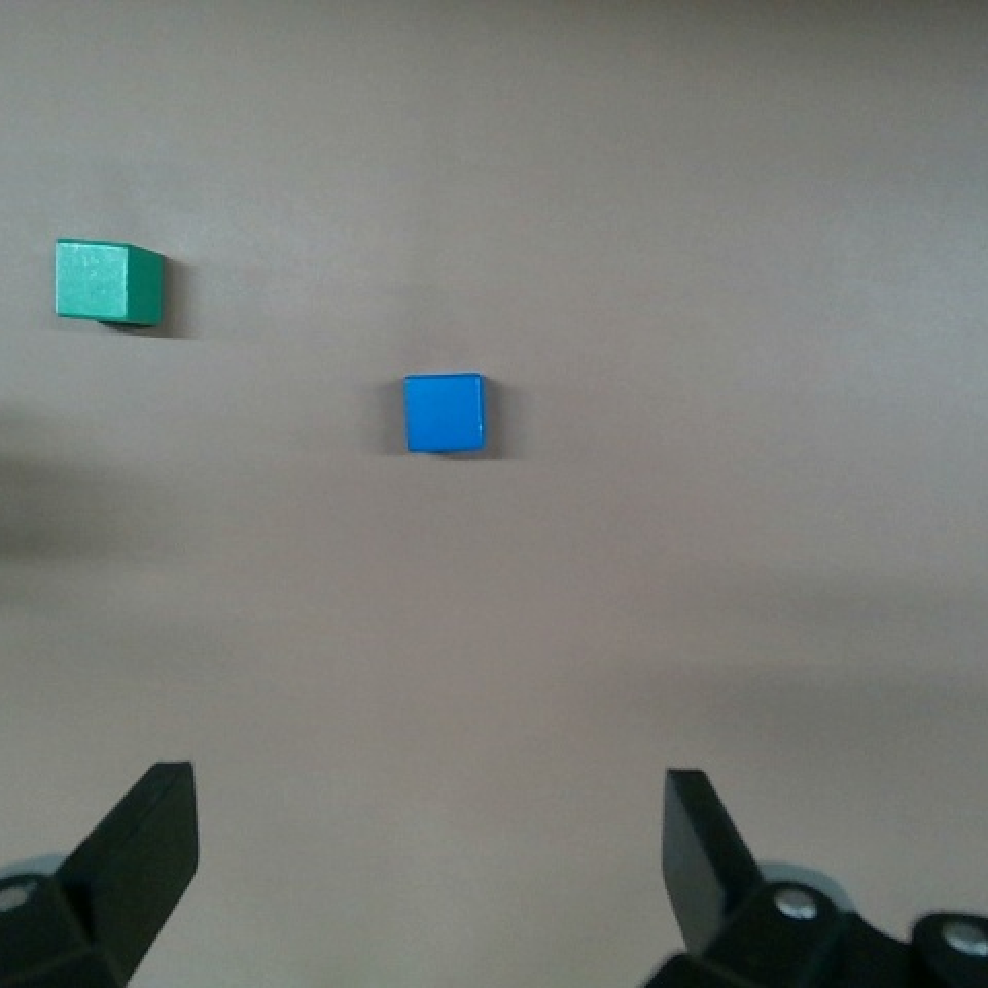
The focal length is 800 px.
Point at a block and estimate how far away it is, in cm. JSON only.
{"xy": [108, 283], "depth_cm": 51.6}
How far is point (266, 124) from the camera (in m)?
0.545
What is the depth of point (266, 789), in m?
0.612
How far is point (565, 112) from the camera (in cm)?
53.8
